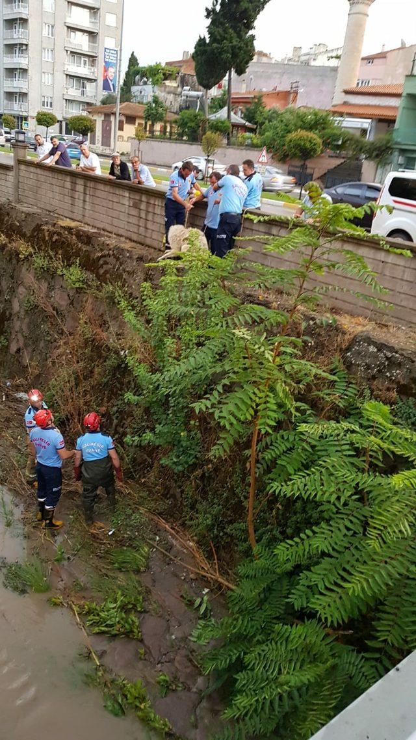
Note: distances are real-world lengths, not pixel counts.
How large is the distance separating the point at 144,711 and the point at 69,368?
216 inches

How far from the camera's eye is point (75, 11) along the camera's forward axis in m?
54.2

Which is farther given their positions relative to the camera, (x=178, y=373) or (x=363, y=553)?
(x=178, y=373)

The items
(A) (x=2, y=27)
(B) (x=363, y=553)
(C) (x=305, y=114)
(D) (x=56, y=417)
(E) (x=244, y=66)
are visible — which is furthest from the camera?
(A) (x=2, y=27)

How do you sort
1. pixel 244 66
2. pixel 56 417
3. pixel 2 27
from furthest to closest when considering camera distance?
pixel 2 27
pixel 244 66
pixel 56 417

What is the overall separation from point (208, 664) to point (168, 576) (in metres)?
1.45

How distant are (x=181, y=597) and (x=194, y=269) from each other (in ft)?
11.0

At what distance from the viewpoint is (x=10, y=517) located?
6.96 m

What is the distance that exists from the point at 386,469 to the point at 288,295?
7.66 ft

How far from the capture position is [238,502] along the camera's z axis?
19.3 feet

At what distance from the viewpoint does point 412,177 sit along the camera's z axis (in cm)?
1071

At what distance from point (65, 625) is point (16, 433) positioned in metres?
4.25

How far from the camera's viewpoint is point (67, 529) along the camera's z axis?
6.74 m

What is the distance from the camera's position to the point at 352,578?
11.3ft

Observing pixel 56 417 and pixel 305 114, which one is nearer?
pixel 56 417

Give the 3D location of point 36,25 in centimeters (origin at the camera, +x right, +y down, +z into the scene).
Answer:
(-1654, -3324, 5244)

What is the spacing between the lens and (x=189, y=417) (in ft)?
21.9

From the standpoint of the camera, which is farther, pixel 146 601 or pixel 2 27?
pixel 2 27

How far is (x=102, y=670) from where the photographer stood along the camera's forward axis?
493cm

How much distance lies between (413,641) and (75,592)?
3.62m

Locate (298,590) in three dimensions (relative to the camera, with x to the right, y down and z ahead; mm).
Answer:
(710, 1741, 4285)

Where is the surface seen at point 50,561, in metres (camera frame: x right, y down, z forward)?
(-1.80, 2.19, 6.20)

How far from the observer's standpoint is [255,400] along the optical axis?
4.51 metres
